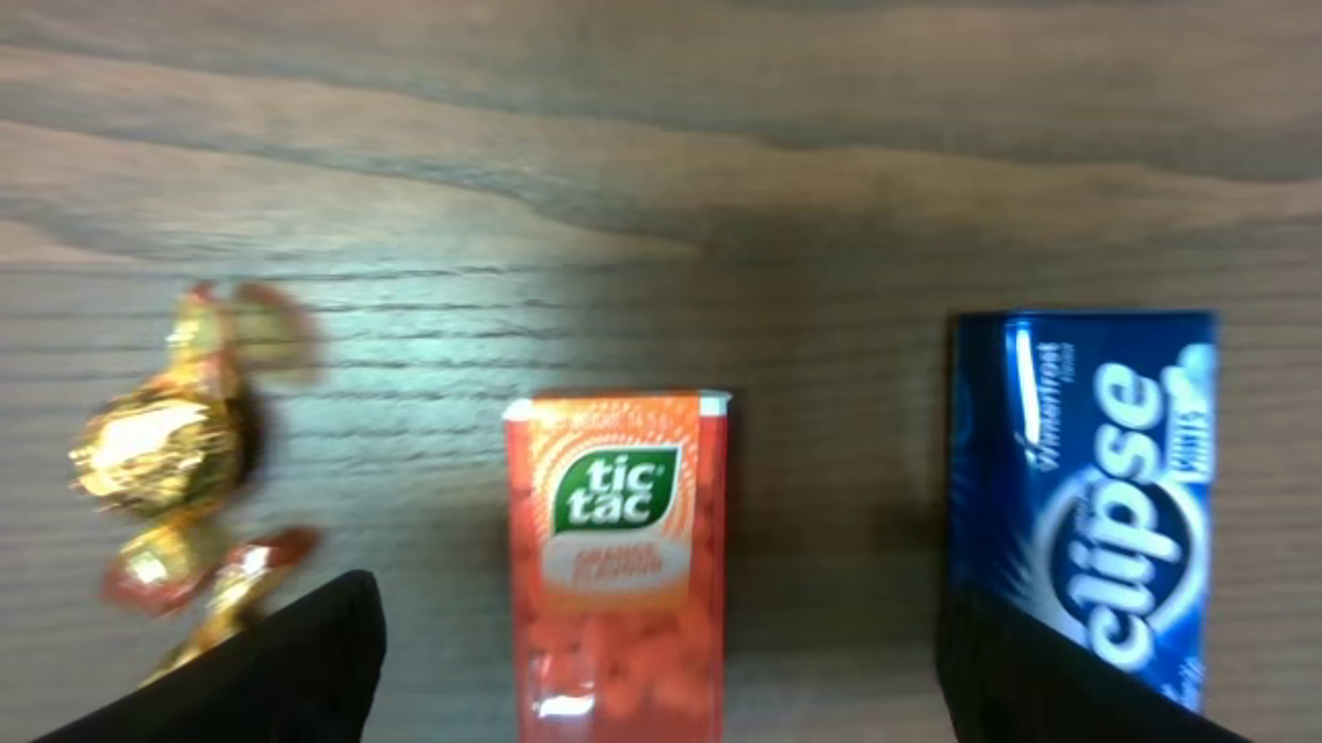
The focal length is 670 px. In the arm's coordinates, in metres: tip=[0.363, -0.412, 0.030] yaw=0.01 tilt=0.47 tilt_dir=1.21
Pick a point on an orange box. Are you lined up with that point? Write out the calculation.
Orange box: pixel (616, 455)
Going straight down, the gripper lands at: (640, 595)
Offset right in the picture ≈ -0.004 m
Offset up in the picture ≈ 0.022 m
Picture right, in the arm's axes = (cos(yaw), sin(yaw)) = (cos(0.01), sin(0.01)) = (1.000, 0.010)
Picture up, in the arm's axes = (-sin(yaw), cos(yaw)) = (-0.010, 1.000)
Move = offset right * picture right + offset up * picture up = -0.004 * (1.000, 0.010) + 0.022 * (-0.010, 1.000) = (-0.004, 0.022) m
Target = tip + move = (0.363, -0.412) + (-0.004, 0.022) = (0.359, -0.390) m
Distance to move = sqrt((-0.004)^2 + 0.022^2) = 0.022 m
Lined up (within 0.02 m)? 0.022 >= 0.02, so no
